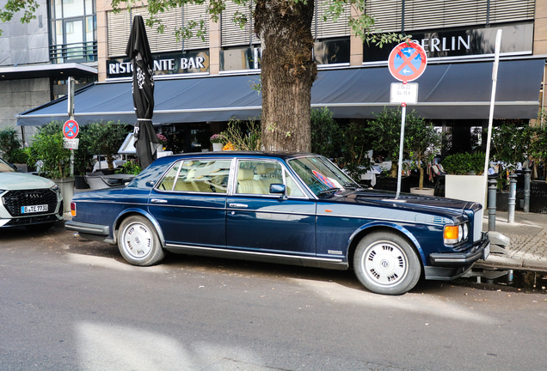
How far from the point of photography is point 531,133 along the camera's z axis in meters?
10.7

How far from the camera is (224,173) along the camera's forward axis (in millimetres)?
6004

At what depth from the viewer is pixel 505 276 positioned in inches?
237

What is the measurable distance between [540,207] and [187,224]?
8139 millimetres

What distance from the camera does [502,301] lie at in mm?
5039

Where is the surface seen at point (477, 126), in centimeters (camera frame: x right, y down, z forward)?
(587, -169, 1405)

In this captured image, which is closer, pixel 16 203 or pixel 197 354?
pixel 197 354

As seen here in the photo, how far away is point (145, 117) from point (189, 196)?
4788mm

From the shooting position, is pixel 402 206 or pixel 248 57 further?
pixel 248 57

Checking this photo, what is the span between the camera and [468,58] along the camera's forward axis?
1376 cm

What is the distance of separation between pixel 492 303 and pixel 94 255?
209 inches

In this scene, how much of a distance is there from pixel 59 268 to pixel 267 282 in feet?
9.05

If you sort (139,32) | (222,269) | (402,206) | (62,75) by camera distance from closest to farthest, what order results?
(402,206) < (222,269) < (139,32) < (62,75)

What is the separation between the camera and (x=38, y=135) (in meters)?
12.0

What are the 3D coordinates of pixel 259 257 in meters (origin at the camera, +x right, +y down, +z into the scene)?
(-0.16, 0.83, 5.68)

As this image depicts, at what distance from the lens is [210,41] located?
17.4m

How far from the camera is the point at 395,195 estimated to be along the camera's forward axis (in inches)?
229

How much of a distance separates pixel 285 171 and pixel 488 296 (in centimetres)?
257

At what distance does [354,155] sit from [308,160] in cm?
543

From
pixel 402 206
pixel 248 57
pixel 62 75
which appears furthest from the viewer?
pixel 62 75

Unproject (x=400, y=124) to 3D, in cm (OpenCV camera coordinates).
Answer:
(278, -135, 1073)

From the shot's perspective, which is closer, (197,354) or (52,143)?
(197,354)

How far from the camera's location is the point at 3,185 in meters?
8.14
